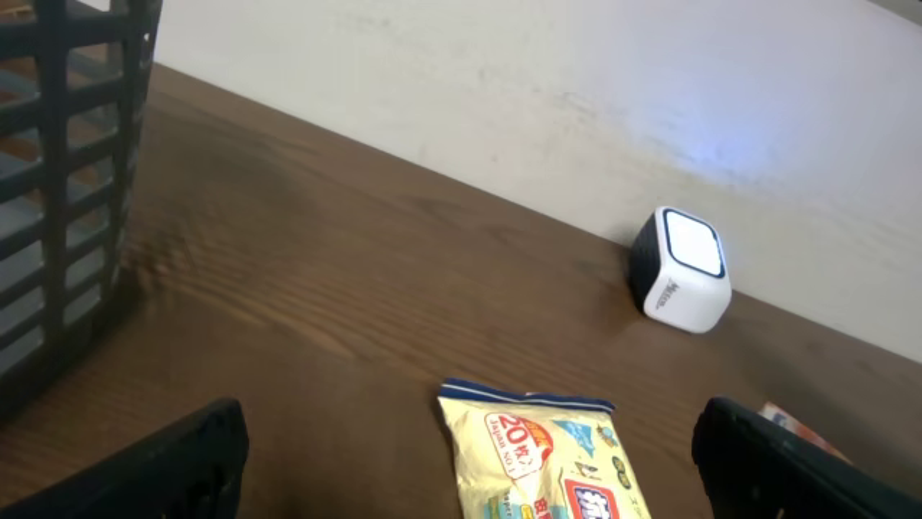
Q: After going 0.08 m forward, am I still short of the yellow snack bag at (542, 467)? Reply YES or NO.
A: YES
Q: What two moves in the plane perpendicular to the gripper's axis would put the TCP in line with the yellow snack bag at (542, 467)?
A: Move the gripper 4.3 cm right and 13.9 cm down.
